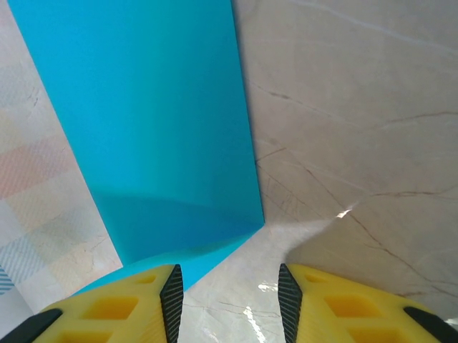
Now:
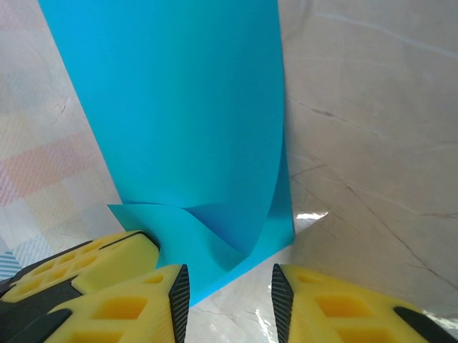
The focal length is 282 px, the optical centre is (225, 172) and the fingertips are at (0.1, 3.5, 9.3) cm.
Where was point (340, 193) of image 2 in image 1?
[300, 176]
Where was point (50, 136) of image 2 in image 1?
[25, 131]
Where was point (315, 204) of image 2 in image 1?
[278, 188]
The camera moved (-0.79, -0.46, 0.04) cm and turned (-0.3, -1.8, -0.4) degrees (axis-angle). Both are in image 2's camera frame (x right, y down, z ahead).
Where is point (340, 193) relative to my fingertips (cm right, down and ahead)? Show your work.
Same point in image 1: (300, 176)
Lens distortion: small
Corrected for the turn = (300, 176) rotated by (0.3, 1.8, 0.4) degrees = (310, 175)
Parallax in x = 310 - 340 = -30 px
Pixels from centre = 310 - 225 = 85 px
Depth = (focal length * move right - pixels from centre * move ahead) / parallax = (282 * (-0.79) - 85 * 0.04) / (-30) = (-222.78 - 3.4) / (-30) = -226.18 / (-30) = 7.5 cm
Right of the camera = (x - centre x) * depth / focal length = (340 - 225) * 7.5 / 282 = 3.1 cm
Down from the camera = (y - centre y) * depth / focal length = (193 - 172) * 7.5 / 282 = 0.6 cm
From the fingertips = (right, down, depth) - fingertips = (3.1, 0.6, 7.5) - (0.1, 3.5, 9.3) = (3.0, -2.9, -1.8) cm
Would closing now pinch that exact spot? no
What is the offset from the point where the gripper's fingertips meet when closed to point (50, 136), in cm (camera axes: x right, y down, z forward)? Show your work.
Same point in image 1: (25, 131)
Lens distortion: small
Corrected for the turn = (25, 131) rotated by (0.3, 1.8, 0.4) degrees = (38, 129)
Parallax in x = 38 - 50 = -12 px
Pixels from centre = 38 - 225 = -187 px
Depth = (focal length * move right - pixels from centre * move ahead) / parallax = (282 * (-0.79) - (-187) * 0.04) / (-12) = (-222.78 - (-7.48)) / (-12) = -215.3 / (-12) = 17.9 cm
Right of the camera ≈ -11.2 cm
Down from the camera ≈ -2.4 cm
From the fingertips = (right, down, depth) - fingertips = (-11.2, -2.4, 17.9) - (0.1, 3.5, 9.3) = (-11.3, -5.9, 8.6) cm
Would closing now pinch that exact spot? no
